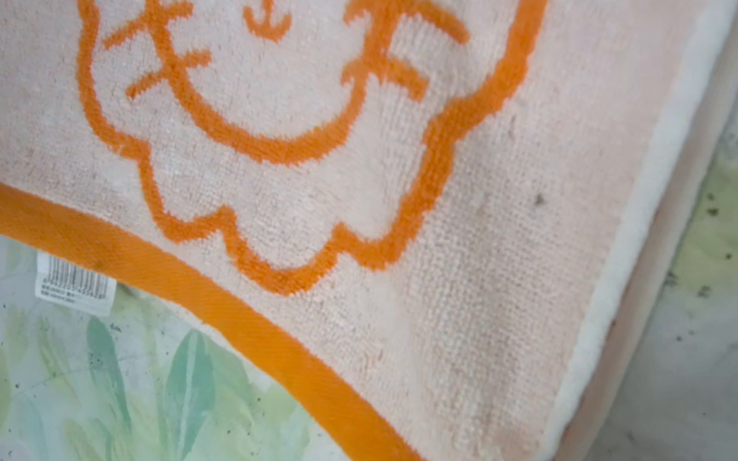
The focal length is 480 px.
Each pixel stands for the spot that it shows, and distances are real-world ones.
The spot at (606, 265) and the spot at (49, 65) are 197 millimeters apart.
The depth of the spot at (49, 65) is 200 millimeters.
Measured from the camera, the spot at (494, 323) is 108 millimeters away.
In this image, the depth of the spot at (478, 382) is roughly 110 millimeters.
